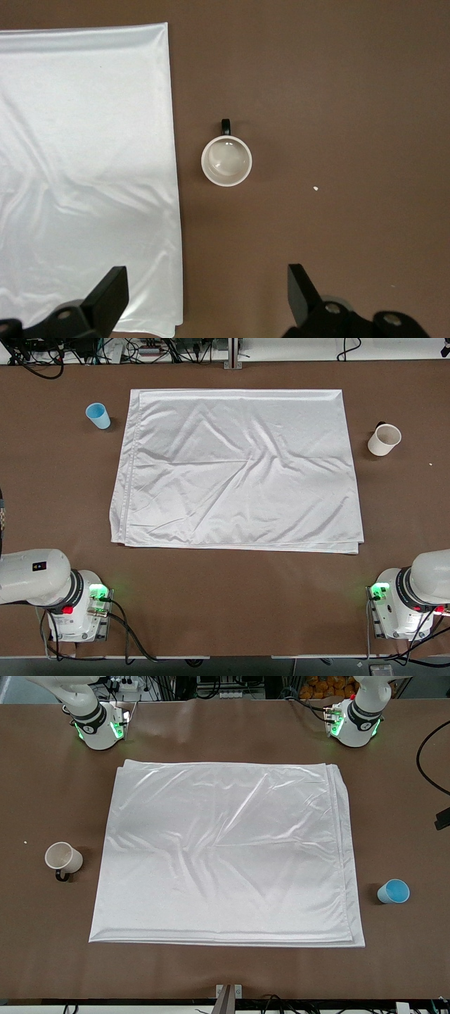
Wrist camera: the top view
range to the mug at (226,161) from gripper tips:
44 cm
